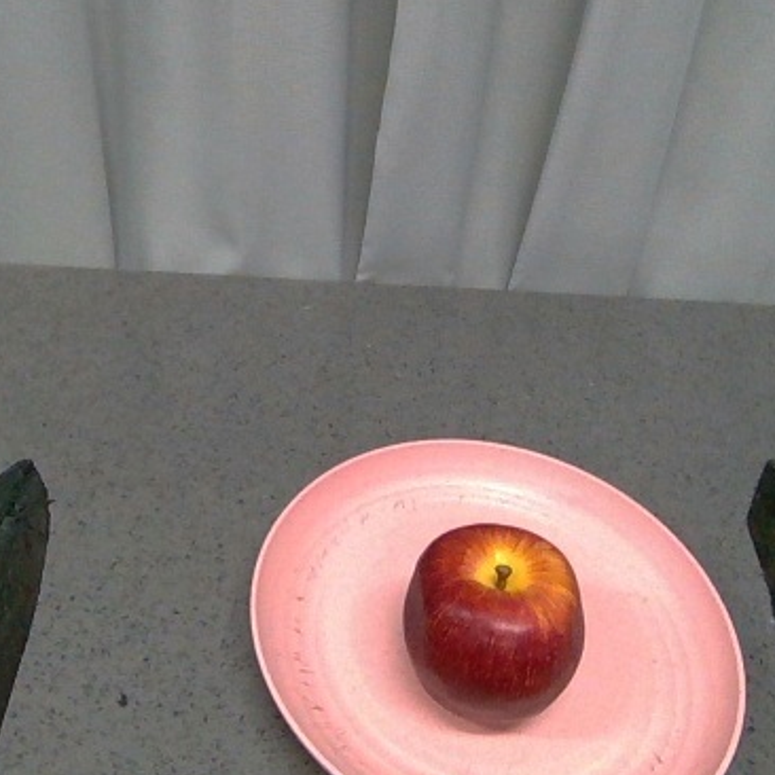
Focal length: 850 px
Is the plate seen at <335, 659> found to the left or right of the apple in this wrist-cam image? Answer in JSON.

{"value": "left"}

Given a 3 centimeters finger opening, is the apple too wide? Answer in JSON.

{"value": true}

